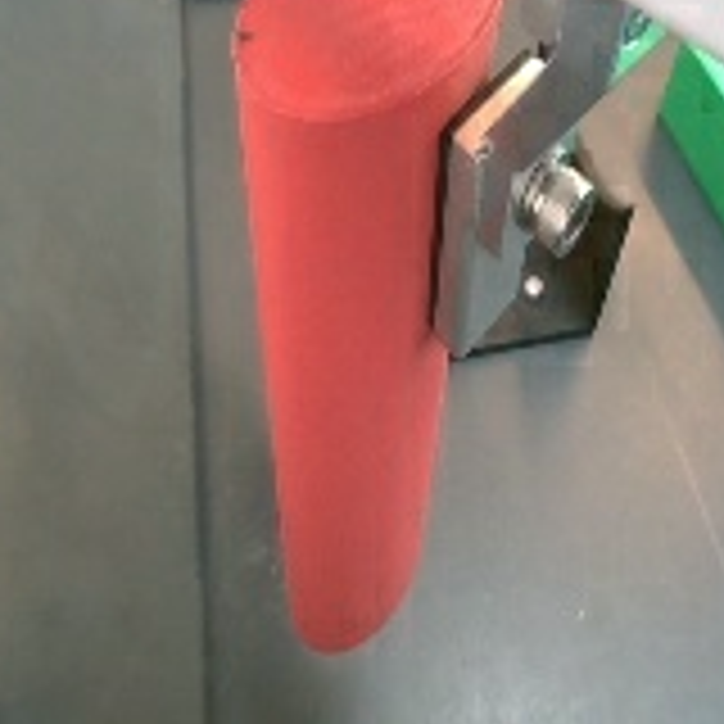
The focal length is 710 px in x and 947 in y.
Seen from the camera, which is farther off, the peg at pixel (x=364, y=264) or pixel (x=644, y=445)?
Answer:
pixel (x=644, y=445)
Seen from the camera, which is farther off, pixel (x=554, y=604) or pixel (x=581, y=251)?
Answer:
pixel (x=581, y=251)
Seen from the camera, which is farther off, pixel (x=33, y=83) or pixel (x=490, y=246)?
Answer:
pixel (x=33, y=83)
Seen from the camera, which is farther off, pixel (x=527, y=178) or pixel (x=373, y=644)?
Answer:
pixel (x=373, y=644)
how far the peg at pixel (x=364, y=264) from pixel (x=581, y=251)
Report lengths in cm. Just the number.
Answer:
30.0
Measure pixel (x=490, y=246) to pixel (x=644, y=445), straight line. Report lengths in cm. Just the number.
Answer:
28.6
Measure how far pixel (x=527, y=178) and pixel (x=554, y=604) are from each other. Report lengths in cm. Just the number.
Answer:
25.3
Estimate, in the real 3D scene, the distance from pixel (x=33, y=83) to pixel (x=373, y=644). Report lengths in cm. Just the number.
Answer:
28.1
